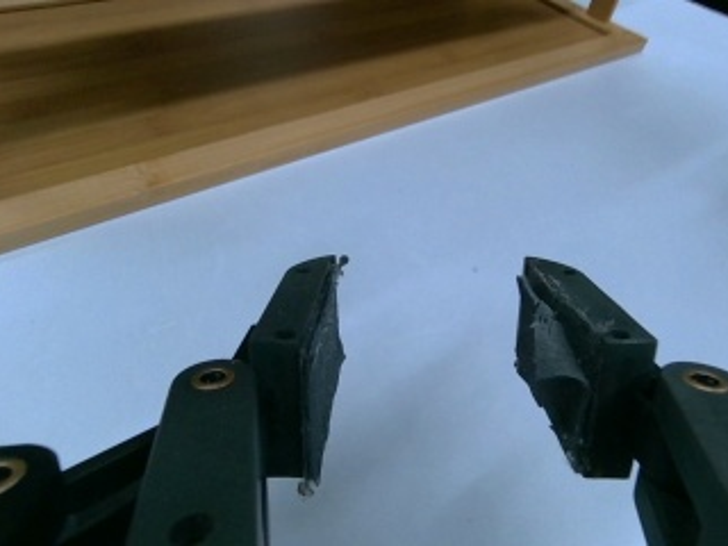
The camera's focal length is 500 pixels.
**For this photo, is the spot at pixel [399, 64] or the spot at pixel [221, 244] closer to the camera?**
the spot at pixel [221, 244]

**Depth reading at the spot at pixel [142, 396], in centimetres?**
about 16.9 centimeters

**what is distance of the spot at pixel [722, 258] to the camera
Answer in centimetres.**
about 23.8 centimeters

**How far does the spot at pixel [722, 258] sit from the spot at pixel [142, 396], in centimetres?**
about 26.9 centimeters

